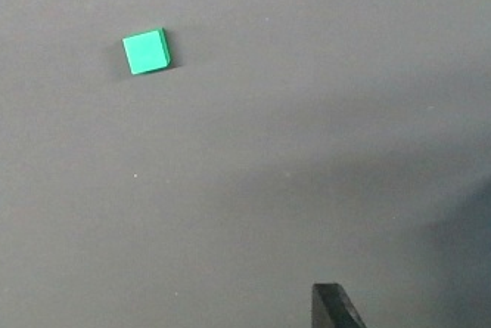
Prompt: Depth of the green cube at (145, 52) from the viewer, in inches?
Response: roughly 22.2 inches

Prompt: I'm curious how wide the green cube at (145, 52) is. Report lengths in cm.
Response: roughly 4.5 centimetres

